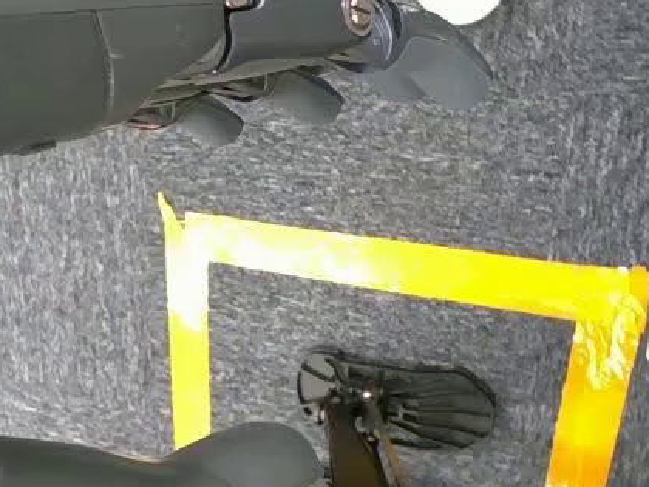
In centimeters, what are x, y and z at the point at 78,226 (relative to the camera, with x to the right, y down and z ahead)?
(-35.7, -2.4, 96.0)

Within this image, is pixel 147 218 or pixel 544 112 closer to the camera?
pixel 544 112

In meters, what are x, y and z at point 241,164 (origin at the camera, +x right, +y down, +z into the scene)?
(-0.102, -0.097, 0.826)

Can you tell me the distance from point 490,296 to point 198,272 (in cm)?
38.6

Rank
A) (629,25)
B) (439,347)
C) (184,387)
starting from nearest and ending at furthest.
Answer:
1. (629,25)
2. (439,347)
3. (184,387)

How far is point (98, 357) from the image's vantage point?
1011 millimetres

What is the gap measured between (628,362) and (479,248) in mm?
197

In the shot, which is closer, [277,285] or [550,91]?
[550,91]

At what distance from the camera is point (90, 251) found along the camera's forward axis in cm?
96.2

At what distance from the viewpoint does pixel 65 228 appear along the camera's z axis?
970mm

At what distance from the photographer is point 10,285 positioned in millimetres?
1046

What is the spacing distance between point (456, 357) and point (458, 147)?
244 mm

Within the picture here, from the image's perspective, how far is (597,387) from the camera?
726 millimetres

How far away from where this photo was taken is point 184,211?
2.879ft

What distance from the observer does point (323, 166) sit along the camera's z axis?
0.78 m

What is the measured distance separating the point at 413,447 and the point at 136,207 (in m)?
0.48

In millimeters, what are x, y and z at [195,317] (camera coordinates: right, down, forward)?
(-179, 103, 916)

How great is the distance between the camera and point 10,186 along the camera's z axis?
3.263 ft

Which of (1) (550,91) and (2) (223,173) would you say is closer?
(1) (550,91)

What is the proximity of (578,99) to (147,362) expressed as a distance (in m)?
0.68

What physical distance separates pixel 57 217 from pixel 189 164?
253 millimetres

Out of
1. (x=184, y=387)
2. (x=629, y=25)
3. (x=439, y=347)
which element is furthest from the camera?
(x=184, y=387)

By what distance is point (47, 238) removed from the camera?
990 millimetres
